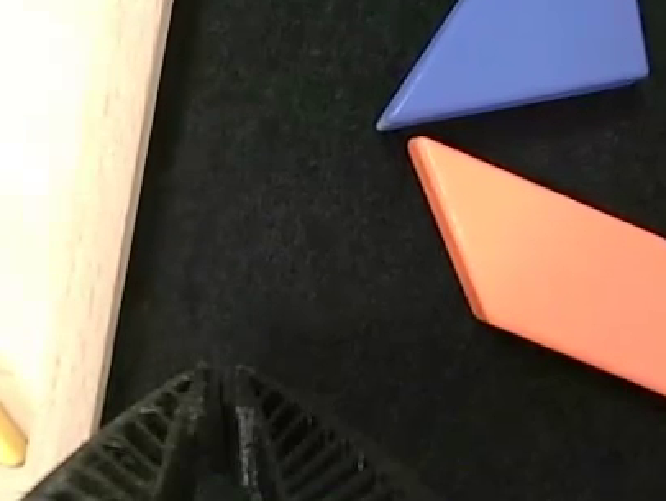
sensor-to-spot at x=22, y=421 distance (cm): 13.2
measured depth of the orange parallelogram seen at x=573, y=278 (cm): 13.7
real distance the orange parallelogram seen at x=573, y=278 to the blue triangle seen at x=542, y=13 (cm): 4.7
